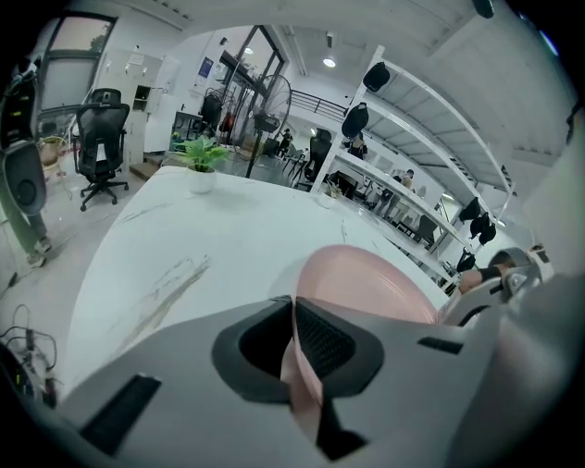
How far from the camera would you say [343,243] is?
0.295m

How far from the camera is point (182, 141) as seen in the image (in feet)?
6.467

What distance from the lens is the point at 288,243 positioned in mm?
216

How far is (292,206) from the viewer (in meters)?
0.354

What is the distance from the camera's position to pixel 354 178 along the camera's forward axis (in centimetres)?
206.9

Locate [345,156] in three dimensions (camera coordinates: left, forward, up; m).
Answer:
(-0.387, 0.896, 0.560)

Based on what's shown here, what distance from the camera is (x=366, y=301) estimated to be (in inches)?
6.69

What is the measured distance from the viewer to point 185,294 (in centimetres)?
9.6

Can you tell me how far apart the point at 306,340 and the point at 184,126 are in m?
3.761

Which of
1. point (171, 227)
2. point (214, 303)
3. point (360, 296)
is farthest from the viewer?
point (360, 296)

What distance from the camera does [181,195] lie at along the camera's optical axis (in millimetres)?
203

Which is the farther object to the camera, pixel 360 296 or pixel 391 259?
pixel 391 259

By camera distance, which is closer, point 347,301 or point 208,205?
point 347,301

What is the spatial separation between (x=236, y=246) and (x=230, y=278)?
0.049m

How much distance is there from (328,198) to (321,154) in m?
1.859

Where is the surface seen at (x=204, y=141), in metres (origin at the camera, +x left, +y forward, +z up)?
(0.164, 0.203, 0.173)

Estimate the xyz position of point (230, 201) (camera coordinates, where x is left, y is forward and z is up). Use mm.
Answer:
(120, 255, 64)

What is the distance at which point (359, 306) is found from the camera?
0.160 meters

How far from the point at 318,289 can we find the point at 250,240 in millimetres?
111

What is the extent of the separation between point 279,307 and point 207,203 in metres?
0.216

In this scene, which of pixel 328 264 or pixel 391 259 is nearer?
pixel 328 264

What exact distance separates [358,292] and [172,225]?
26.5 centimetres

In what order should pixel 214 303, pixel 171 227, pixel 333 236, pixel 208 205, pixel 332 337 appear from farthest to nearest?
pixel 333 236 → pixel 208 205 → pixel 171 227 → pixel 214 303 → pixel 332 337
